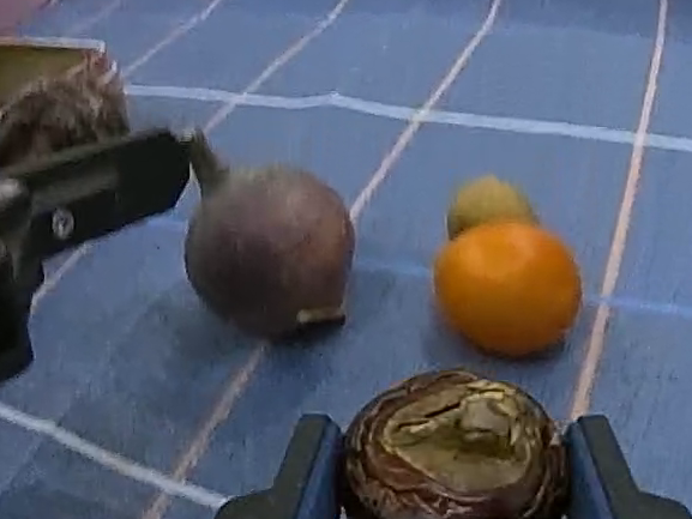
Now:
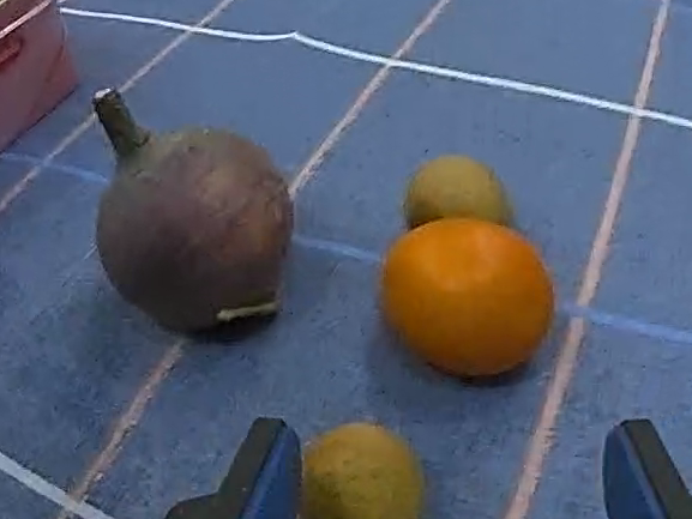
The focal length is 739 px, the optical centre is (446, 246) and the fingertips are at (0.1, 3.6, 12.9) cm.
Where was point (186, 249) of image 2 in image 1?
[271, 257]
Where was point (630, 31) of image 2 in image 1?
[630, 71]
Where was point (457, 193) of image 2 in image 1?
[493, 205]
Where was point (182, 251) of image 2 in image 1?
[268, 258]
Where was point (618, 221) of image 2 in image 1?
[631, 226]
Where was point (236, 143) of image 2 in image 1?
[303, 174]
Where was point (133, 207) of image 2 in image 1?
[220, 226]
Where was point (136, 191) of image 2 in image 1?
[221, 213]
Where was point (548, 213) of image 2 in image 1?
[571, 224]
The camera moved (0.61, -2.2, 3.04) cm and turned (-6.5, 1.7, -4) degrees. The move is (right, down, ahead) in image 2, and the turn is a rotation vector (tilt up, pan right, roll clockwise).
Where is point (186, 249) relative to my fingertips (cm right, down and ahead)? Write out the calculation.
In image 1: (271, 257)
Lens distortion: small
With the camera's turn undone = (271, 257) rotated by (6.5, -1.7, 4) degrees = (249, 160)
Disparity in y = 160 - 249 = -89 px
Pixels from centre = 160 - 246 = -86 px
Depth = (focal length * move down - pixels from centre * move ahead) / disparity = (739 * (-2.2) - (-86) * 3.04) / (-89) = (-1625.8 - (-261.44)) / (-89) = -1364.36 / (-89) = 15.3 cm
Right of the camera ≈ -5.7 cm
Down from the camera ≈ 0.1 cm
Offset = (right, down, depth) - fingertips = (-5.7, 0.1, 15.3) - (0.1, 3.6, 12.9) = (-5.8, -3.5, 2.4) cm
Between the fingers? no
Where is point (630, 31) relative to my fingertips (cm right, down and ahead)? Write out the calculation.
In image 1: (630, 71)
Lens distortion: too large to triangulate
Estimated depth ≈ 28.2 cm
Right of the camera ≈ 7.4 cm
Down from the camera ≈ -8.6 cm
Offset = (right, down, depth) - fingertips = (7.4, -8.6, 28.2) - (0.1, 3.6, 12.9) = (7.3, -12.2, 15.3) cm
Between the fingers? no
